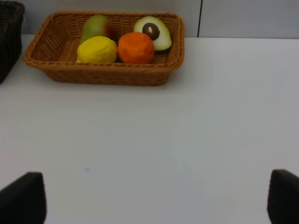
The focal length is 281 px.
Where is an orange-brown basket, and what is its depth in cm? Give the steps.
Position in the image: (107, 74)
Edges: (27, 46), (184, 50)
Size in the image = √((184 - 27)² + (50 - 46)²) = 157 px
Real size ≈ 29.7 cm
Distance = focal length · real size / size in the image = 281 · 29.7 / 157 = 53.2 cm
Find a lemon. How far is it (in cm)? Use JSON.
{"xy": [96, 51], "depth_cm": 52.7}
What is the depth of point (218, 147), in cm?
45.7
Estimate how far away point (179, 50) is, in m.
0.527
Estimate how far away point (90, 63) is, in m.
0.507
